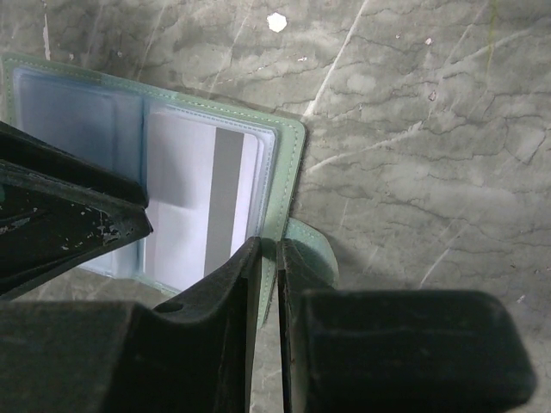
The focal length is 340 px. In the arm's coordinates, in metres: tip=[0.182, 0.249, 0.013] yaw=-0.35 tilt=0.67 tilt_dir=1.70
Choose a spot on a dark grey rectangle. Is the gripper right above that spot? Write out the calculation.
Dark grey rectangle: pixel (228, 144)
Going straight down, the gripper lands at: (276, 240)
Error right in the picture: about -0.020 m
Error up in the picture: about 0.041 m
Picture right, in the arm's axes = (cos(yaw), sin(yaw)) = (cos(-0.35), sin(-0.35)) = (0.939, -0.343)
Picture up, in the arm's axes = (-sin(yaw), cos(yaw)) = (0.343, 0.939)
Move = error right * picture right + error up * picture up = -0.020 * (0.939, -0.343) + 0.041 * (0.343, 0.939) = (-0.005, 0.045) m
Goal = tip + move = (0.182, 0.249) + (-0.005, 0.045) = (0.177, 0.294) m
Distance to move = sqrt((-0.005)^2 + 0.045^2) = 0.045 m
Lined up (within 0.02 m)? 0.045 >= 0.02, so no
